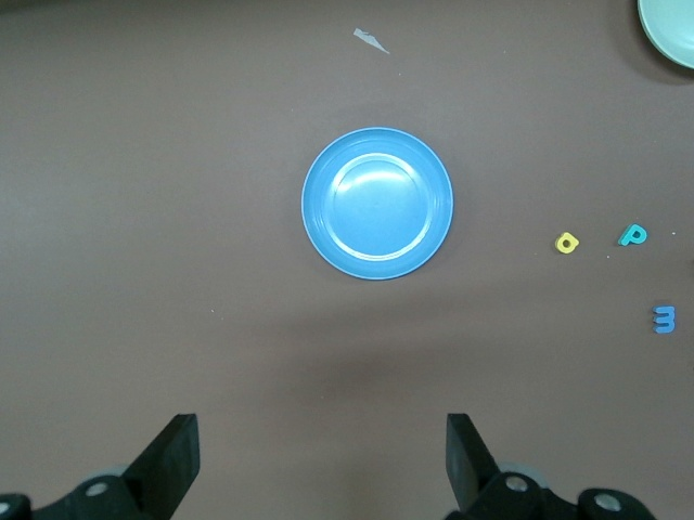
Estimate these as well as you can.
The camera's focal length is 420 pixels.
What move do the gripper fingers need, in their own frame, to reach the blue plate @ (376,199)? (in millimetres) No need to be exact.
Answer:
45 right / 114 up / 413 forward
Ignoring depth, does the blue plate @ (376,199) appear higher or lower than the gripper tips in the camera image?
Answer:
higher
